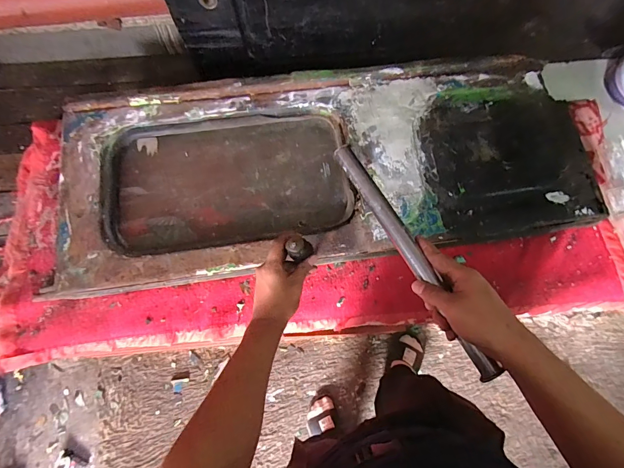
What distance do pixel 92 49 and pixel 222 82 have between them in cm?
37.2

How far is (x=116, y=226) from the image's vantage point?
2.130ft

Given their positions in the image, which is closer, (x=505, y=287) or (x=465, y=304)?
(x=465, y=304)

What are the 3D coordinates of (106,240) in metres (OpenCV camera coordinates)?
(-0.356, 0.012, 0.635)

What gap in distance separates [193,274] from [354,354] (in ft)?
2.710

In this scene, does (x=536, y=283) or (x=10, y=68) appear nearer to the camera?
(x=536, y=283)

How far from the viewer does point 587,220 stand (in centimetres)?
65.2

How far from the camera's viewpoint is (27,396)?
4.345ft

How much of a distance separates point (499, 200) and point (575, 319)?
97.2cm

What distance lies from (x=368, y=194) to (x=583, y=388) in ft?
0.989

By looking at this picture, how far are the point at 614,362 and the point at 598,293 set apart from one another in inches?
33.46

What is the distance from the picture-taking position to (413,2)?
0.652 meters

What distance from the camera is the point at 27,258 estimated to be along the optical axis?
686 mm

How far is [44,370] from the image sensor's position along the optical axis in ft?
4.417

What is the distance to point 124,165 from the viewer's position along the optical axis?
69.1cm

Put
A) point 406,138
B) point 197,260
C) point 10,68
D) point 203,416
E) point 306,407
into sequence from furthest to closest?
point 306,407 > point 10,68 > point 406,138 > point 197,260 > point 203,416

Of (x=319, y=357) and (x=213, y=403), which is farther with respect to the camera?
(x=319, y=357)

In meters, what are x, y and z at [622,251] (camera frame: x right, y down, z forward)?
(0.609, 0.034, 0.676)

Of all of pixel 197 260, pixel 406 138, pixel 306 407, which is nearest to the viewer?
pixel 197 260

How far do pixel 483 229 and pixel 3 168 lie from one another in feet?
3.178

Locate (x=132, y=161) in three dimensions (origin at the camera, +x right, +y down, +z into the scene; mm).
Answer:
(-343, -139, 695)

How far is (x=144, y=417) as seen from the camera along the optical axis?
1199 mm

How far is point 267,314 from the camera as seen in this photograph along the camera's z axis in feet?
1.596
